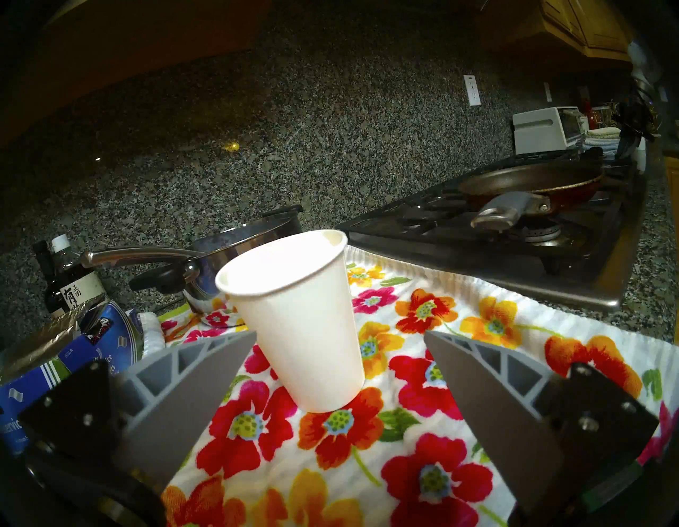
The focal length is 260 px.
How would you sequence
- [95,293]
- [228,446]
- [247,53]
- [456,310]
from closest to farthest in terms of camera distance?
[228,446] → [456,310] → [95,293] → [247,53]

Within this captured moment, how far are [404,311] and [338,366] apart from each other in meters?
0.118

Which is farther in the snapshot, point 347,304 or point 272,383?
point 272,383

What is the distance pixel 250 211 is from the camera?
555 millimetres

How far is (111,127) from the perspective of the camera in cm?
39.6

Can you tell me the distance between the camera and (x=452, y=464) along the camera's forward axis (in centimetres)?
11.2

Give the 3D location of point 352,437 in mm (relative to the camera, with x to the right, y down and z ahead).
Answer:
(8, 104, 147)

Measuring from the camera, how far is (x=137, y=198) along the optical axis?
44.6 cm

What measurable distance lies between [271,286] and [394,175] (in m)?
0.686

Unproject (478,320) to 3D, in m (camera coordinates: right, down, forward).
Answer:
(0.118, 0.047, 0.209)

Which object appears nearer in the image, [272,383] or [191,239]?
[272,383]

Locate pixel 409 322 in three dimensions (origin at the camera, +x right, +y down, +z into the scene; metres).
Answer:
(0.066, 0.053, 0.234)

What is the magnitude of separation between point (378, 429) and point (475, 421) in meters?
0.090

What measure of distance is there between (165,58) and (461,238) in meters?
0.607

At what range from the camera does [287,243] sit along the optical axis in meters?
0.192

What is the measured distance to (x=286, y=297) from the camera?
124 millimetres

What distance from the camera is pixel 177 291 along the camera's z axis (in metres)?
0.271

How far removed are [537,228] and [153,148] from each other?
2.105 ft

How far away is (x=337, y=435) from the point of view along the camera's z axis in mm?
151

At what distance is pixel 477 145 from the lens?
884 mm

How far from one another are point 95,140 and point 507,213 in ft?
2.110

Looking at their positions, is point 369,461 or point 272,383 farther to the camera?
point 272,383

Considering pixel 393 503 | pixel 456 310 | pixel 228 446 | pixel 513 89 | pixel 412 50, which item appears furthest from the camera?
pixel 513 89
